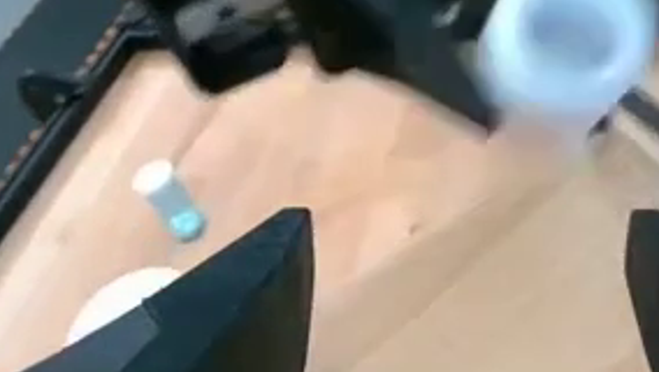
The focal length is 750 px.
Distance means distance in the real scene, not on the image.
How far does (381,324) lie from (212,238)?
279 mm

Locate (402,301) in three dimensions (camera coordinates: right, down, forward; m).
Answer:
(0.030, 0.045, 0.304)

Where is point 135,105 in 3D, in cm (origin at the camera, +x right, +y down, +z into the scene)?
(-17.4, -7.4, 69.6)

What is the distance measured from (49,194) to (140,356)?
2.028 feet

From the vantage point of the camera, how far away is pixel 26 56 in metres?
2.545

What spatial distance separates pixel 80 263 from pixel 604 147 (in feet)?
1.342

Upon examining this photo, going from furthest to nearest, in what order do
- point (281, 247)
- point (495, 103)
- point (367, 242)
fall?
point (367, 242), point (495, 103), point (281, 247)

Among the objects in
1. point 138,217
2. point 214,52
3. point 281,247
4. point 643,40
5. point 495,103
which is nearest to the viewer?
point 281,247

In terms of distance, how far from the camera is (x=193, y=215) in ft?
1.836

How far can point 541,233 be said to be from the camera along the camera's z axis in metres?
0.302

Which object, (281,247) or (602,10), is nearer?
(281,247)

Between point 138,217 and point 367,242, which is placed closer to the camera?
point 367,242

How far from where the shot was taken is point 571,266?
0.288 meters

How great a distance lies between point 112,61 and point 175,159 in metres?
0.163

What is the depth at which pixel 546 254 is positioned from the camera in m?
0.295

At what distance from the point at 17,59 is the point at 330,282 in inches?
92.23

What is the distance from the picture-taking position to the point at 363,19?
0.213m

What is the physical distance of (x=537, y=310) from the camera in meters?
0.281

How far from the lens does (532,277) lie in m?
0.290

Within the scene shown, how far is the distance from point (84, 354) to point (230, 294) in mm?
16

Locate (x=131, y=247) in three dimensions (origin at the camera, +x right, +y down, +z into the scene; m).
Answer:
(-0.145, 0.044, 0.579)

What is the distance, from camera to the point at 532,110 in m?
0.150

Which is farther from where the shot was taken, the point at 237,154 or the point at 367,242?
the point at 237,154
